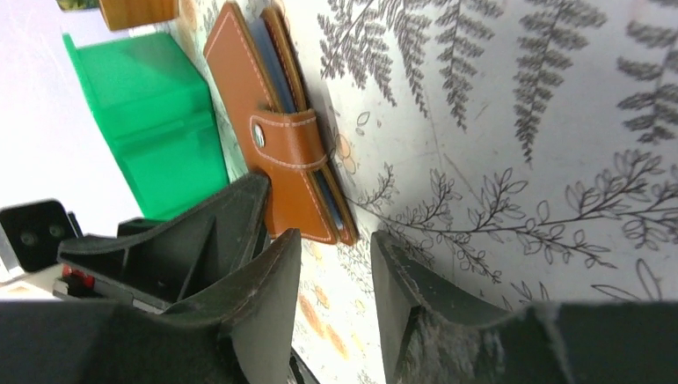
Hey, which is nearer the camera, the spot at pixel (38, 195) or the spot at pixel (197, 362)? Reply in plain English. The spot at pixel (197, 362).
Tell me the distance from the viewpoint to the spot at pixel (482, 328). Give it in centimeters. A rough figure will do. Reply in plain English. Roughly 4 centimetres.
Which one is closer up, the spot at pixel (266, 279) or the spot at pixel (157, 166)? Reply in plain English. That's the spot at pixel (266, 279).
